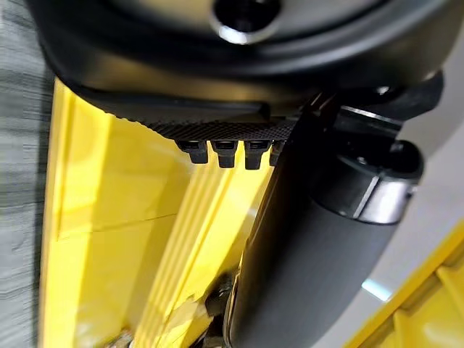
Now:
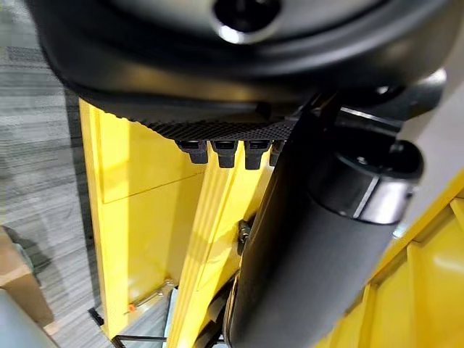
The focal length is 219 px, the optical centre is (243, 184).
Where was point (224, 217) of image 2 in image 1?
[195, 272]
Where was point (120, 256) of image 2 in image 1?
[69, 302]
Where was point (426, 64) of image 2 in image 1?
on the gripper
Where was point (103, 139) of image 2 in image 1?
[71, 167]
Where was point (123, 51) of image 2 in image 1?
on the gripper
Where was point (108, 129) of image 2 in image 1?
[79, 157]
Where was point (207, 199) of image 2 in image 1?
[177, 250]
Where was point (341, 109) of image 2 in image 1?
on the gripper
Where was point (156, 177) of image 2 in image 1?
[127, 212]
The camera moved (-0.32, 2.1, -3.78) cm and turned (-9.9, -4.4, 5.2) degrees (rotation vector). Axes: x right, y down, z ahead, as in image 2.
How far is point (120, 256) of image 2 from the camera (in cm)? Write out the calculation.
Same point in image 1: (69, 302)
Lens distortion: small
With the camera's turn undone = (69, 302) rotated by (9.9, 4.4, -5.2) degrees = (115, 265)
Parallax in y = 265 - 256 = 9 px, too small to triangulate
Depth by eye: about 81.0 cm
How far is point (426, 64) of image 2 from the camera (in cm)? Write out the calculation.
Same point in image 1: it moves with the camera, so can't triangulate
Depth by eye: about 4.4 cm
